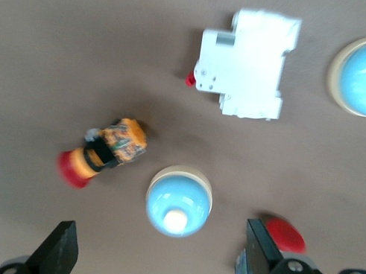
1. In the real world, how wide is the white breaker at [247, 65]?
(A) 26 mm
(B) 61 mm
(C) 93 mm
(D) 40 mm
(B)
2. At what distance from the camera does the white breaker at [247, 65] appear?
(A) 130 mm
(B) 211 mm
(B)
